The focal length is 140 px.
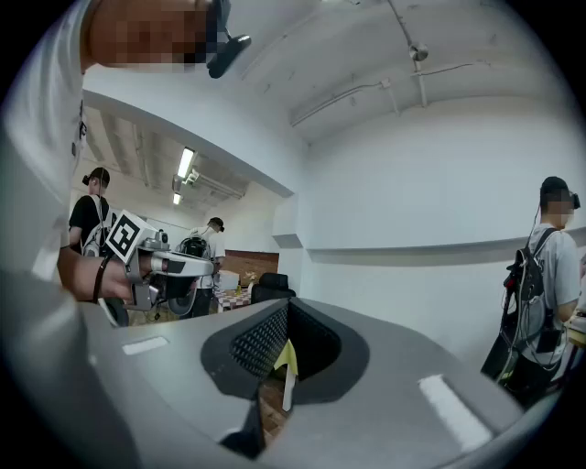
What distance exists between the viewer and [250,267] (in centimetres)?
251.4

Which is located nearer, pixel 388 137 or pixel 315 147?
pixel 388 137

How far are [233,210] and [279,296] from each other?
8.922 feet

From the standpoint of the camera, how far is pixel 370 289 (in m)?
1.152

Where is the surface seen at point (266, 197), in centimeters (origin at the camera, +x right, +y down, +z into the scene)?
(-48.3, -62.9, 244.5)

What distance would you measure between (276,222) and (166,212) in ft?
17.109

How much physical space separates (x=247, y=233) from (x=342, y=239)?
189.6 centimetres

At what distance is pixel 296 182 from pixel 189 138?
47.84 inches

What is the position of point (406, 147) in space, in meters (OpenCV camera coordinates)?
(1.117, -0.844, 1.015)

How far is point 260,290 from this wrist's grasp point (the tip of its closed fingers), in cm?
155.6

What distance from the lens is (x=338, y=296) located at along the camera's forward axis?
1340 millimetres

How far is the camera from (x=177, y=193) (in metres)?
3.467

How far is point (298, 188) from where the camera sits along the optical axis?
1667 mm

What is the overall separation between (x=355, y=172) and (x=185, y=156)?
2.684 m

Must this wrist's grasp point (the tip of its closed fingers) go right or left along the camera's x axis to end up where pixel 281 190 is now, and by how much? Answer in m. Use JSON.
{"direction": "left", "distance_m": 0.135}

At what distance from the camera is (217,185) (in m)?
2.636

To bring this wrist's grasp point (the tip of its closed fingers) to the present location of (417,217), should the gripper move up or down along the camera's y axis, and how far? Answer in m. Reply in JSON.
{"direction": "up", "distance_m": 0.170}

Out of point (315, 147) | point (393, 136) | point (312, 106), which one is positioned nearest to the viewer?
point (393, 136)

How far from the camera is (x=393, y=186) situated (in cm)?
107.0

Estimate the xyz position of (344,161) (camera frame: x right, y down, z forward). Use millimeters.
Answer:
(602, -827, 1470)

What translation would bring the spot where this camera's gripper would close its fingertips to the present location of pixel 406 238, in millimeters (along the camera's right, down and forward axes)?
(918, 0, 821)

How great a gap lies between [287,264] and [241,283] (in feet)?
3.393

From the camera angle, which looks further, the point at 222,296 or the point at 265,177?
the point at 222,296

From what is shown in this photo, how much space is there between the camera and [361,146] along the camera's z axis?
136.1 cm

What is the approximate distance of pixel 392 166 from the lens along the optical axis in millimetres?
1099

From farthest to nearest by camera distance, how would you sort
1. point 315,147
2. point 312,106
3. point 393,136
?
point 315,147 → point 312,106 → point 393,136
